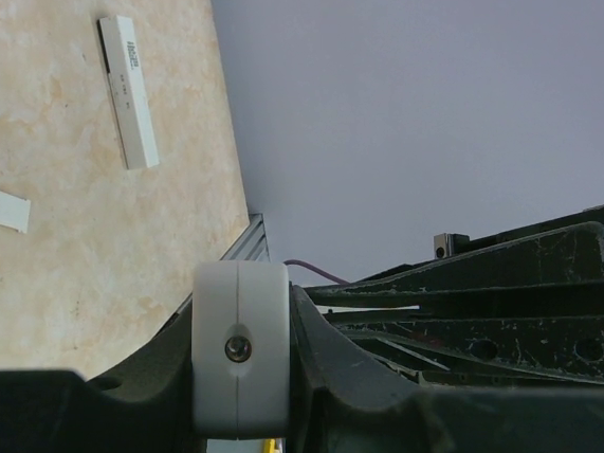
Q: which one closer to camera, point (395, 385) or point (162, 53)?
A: point (395, 385)
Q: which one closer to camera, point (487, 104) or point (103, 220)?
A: point (103, 220)
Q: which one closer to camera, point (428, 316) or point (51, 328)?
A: point (428, 316)
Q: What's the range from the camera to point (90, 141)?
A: 41.7 centimetres
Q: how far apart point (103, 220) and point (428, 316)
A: 34.5 centimetres
